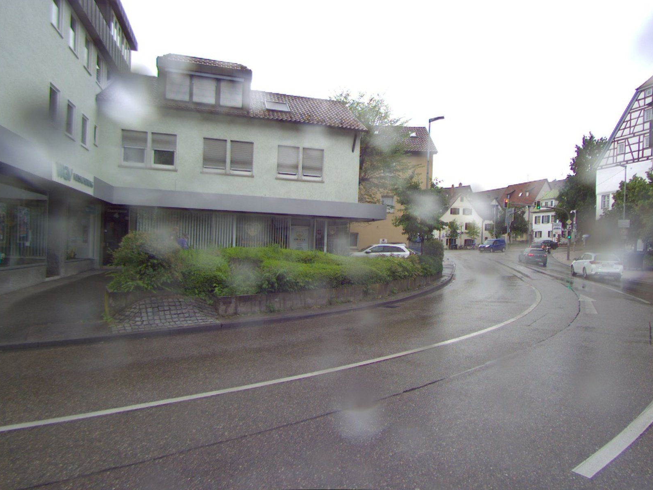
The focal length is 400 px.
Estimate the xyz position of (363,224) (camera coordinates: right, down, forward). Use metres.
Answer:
(2.96, -1.58, 32.28)

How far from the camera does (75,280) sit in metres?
11.9

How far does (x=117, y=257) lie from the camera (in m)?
8.61

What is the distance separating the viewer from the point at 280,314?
364 inches

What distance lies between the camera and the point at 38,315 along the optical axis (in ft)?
25.9

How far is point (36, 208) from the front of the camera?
12.9 meters

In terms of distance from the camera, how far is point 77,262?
14900 mm

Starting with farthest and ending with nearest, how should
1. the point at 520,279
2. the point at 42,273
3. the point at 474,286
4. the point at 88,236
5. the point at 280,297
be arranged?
the point at 520,279 → the point at 88,236 → the point at 474,286 → the point at 42,273 → the point at 280,297

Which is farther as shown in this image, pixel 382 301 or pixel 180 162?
pixel 180 162

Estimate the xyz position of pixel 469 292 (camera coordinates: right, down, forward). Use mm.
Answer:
(4930, 1570, 13761)

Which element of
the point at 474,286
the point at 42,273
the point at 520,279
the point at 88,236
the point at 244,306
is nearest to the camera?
the point at 244,306

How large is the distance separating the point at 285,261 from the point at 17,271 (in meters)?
6.85

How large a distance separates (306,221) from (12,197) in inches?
443

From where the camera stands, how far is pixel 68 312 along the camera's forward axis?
821 cm

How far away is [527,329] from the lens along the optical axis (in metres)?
7.65

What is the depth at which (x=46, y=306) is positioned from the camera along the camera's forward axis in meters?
8.63

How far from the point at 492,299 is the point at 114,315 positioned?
10.0m

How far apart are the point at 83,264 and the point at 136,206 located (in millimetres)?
3123

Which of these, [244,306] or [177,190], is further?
[177,190]

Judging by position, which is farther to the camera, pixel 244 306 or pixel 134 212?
pixel 134 212

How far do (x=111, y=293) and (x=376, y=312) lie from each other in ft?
25.2

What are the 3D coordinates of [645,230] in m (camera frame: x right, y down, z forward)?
(24.03, -1.05, 29.98)

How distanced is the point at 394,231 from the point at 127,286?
1024 inches
